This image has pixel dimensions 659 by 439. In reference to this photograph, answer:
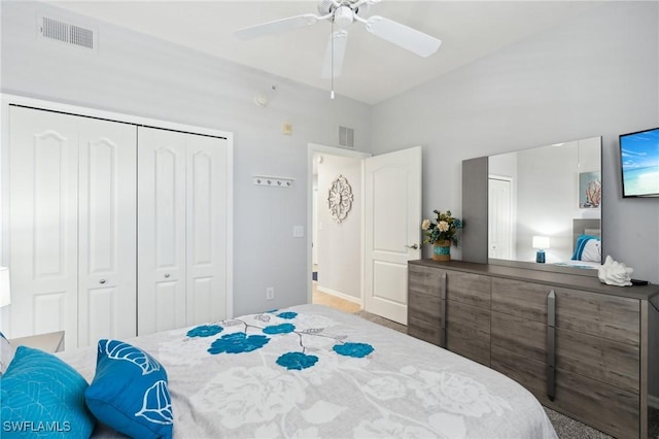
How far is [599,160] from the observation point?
2.29 m

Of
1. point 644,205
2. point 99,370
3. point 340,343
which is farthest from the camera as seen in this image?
point 644,205

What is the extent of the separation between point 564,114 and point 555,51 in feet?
1.77

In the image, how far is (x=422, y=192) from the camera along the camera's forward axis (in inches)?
146

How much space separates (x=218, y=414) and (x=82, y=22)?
3036 millimetres

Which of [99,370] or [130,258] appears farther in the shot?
[130,258]

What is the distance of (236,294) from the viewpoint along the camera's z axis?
10.6 ft

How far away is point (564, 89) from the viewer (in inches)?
100

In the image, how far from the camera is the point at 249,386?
120 cm

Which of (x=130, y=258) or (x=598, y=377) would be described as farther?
(x=130, y=258)

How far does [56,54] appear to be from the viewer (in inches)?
94.0

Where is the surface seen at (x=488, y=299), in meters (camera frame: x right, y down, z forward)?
(1.26, 0.63, 2.49)

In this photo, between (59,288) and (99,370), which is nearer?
(99,370)

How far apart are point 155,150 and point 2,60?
1078mm

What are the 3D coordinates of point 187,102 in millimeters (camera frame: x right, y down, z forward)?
(-1324, -1093, 2951)

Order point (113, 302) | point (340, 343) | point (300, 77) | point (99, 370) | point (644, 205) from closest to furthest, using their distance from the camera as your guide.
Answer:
point (99, 370)
point (340, 343)
point (644, 205)
point (113, 302)
point (300, 77)

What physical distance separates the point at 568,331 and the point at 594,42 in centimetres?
213

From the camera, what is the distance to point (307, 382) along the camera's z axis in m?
1.23

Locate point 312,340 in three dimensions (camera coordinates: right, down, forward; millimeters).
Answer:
(-89, 636, 1659)

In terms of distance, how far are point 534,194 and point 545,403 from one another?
1580 mm

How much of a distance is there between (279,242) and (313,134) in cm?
136

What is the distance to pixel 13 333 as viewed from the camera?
218 centimetres

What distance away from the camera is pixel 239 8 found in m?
2.36
